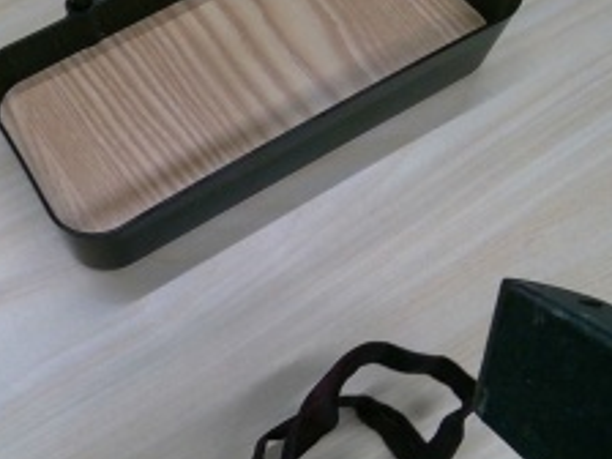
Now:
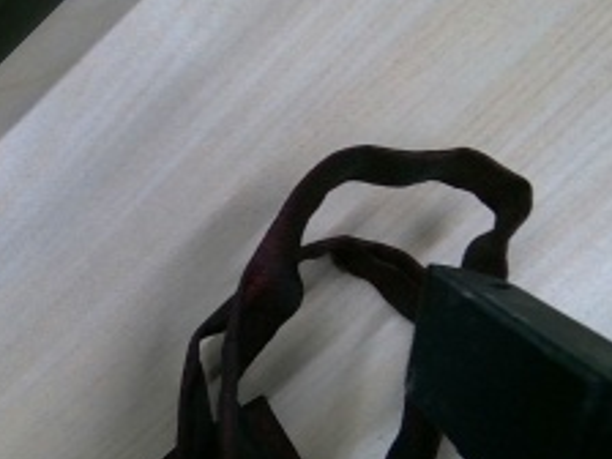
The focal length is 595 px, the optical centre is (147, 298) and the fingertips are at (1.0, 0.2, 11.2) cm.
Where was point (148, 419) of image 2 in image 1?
out of view
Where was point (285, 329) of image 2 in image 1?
[317, 450]
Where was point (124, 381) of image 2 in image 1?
out of view
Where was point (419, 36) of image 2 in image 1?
[428, 289]
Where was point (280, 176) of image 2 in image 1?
[328, 354]
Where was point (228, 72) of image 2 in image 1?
[305, 284]
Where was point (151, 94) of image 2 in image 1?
[255, 286]
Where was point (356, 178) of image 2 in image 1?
[379, 361]
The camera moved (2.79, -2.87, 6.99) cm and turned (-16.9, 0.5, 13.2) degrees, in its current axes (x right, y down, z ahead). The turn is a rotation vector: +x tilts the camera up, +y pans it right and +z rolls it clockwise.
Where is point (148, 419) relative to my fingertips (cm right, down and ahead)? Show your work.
In image 1: out of view, so can't triangulate
Estimated depth: about 13.7 cm
Right of the camera = (x - centre x) * depth / focal length = (148 - 147) * 13.7 / 595 = 0.0 cm
Down from the camera = (y - centre y) * depth / focal length = (419 - 298) * 13.7 / 595 = 2.8 cm
From the fingertips = (right, down, depth) - fingertips = (0.0, 2.8, 13.7) - (1.0, 0.2, 11.2) = (-1.0, 2.6, 2.5) cm
Between the fingers? no
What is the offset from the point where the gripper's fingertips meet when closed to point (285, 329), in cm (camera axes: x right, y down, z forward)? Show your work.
In image 1: (317, 450)
Lens distortion: small
With the camera's turn undone = (317, 450) rotated by (16.9, -0.5, -13.2) degrees = (317, 232)
Parallax in y = 232 - 329 = -97 px
Pixels from centre = 232 - 298 = -66 px
Depth = (focal length * move down - pixels from centre * move ahead) / parallax = (595 * (-2.87) - (-66) * 6.99) / (-97) = (-1707.65 - (-461.34)) / (-97) = -1246.31 / (-97) = 12.8 cm
Right of the camera = (x - centre x) * depth / focal length = (285 - 147) * 12.8 / 595 = 3.0 cm
Down from the camera = (y - centre y) * depth / focal length = (329 - 298) * 12.8 / 595 = 0.7 cm
From the fingertips = (right, down, depth) - fingertips = (3.0, 0.7, 12.8) - (1.0, 0.2, 11.2) = (2.0, 0.5, 1.6) cm
Between the fingers? no
